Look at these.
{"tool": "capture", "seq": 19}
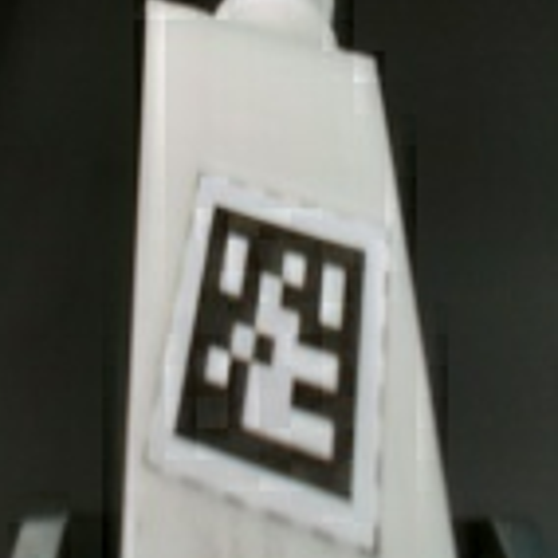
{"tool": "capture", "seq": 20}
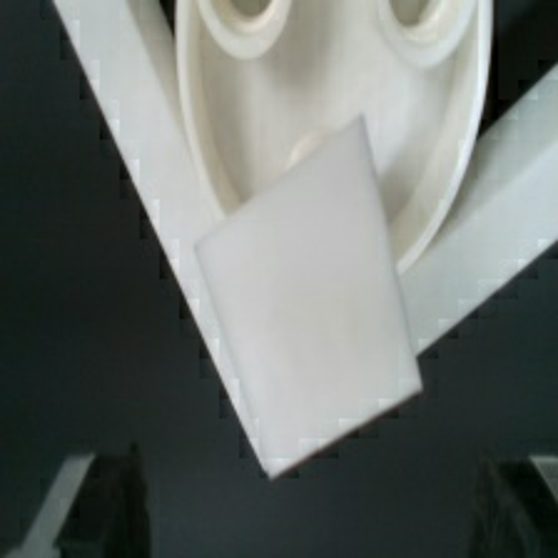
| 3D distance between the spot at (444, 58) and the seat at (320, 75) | 4.4cm. |
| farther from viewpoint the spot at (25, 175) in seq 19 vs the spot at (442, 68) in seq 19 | The spot at (442, 68) in seq 19. |
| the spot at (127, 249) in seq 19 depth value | 17.3cm. |
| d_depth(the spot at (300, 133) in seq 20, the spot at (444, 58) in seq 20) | 2.2cm. |
